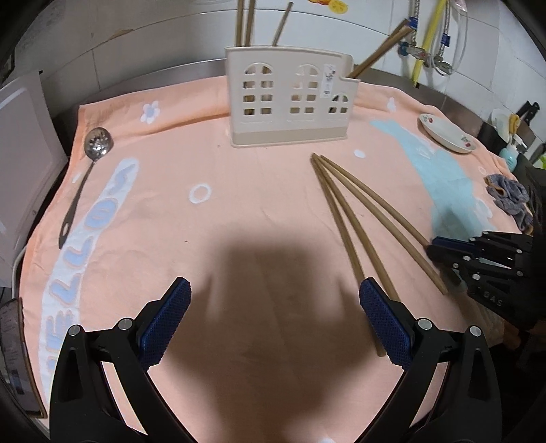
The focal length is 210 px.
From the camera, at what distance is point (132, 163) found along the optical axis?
261mm

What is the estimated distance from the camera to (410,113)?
0.44m

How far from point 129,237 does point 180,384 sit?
14.7 centimetres

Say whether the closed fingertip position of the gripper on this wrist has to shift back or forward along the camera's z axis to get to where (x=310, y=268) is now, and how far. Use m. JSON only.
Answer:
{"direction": "forward", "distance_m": 0.037}

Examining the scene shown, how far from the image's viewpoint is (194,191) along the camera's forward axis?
221 millimetres

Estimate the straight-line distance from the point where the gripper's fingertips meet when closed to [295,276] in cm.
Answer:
3.7

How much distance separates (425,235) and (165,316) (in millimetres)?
249

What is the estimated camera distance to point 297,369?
11.5 cm

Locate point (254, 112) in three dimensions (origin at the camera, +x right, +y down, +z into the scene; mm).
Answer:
(-27, -141, 250)

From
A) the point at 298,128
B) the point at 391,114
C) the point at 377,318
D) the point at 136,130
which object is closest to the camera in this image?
the point at 377,318

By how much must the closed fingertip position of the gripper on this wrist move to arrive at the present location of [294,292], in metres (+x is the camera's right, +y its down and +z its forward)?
(0.015, 0.020, 0.023)

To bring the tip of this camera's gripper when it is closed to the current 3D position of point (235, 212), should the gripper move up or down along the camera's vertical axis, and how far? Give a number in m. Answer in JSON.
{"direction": "up", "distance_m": 0.042}

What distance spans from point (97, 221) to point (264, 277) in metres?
0.21

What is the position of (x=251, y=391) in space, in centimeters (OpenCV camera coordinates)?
(-1.6, 11.2, 10.3)

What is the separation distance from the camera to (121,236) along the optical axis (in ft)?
0.58

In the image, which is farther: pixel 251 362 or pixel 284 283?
pixel 284 283

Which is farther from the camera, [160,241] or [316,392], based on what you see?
[160,241]

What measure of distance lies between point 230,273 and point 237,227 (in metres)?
0.05

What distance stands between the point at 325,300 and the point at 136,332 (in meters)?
0.13

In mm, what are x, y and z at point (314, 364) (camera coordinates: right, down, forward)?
(27, 99, 117)

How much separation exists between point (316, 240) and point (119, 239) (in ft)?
0.65

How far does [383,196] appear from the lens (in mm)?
232

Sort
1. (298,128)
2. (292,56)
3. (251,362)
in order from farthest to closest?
(298,128) → (292,56) → (251,362)

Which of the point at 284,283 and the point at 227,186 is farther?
the point at 227,186

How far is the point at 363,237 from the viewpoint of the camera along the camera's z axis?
0.19m

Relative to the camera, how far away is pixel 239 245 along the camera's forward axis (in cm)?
17.9

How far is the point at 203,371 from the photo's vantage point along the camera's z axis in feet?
0.36
